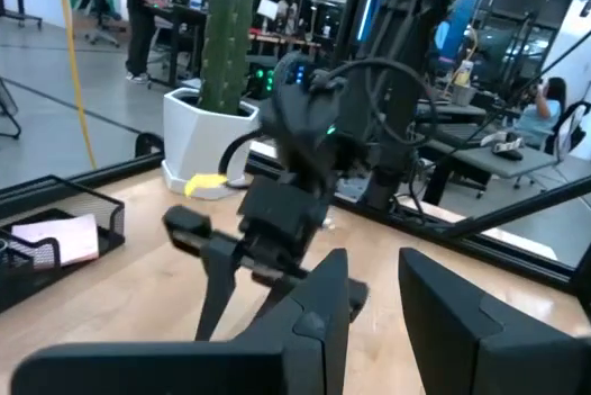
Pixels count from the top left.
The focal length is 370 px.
Q: Should the operator aim the camera further right or left to frame the black organizer at (x=18, y=278) in the middle?
A: left
Q: If someone accidentally deleted half the image and the part of the black organizer at (x=18, y=278) vanished, which half went, right or left?
A: left
